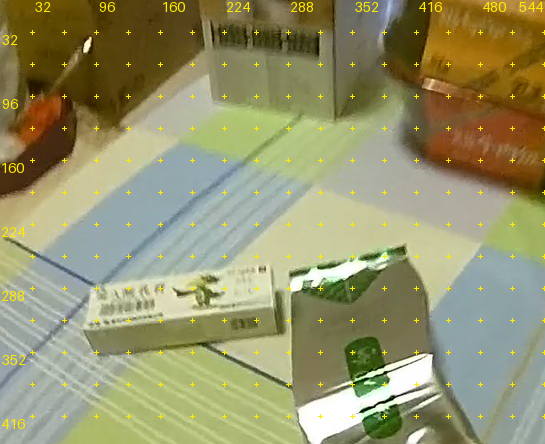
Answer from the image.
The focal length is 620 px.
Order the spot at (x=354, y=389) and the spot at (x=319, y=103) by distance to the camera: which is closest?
The spot at (x=354, y=389)
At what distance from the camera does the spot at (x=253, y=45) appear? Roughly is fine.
564 mm
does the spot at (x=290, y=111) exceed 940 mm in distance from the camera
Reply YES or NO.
NO
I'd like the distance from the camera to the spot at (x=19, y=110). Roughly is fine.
1157 mm
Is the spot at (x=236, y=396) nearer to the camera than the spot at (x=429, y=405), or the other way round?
The spot at (x=429, y=405)
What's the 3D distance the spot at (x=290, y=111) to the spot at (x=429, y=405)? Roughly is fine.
375 mm
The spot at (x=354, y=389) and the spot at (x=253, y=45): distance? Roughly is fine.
372 mm
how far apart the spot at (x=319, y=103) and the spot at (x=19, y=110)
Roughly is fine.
806 mm
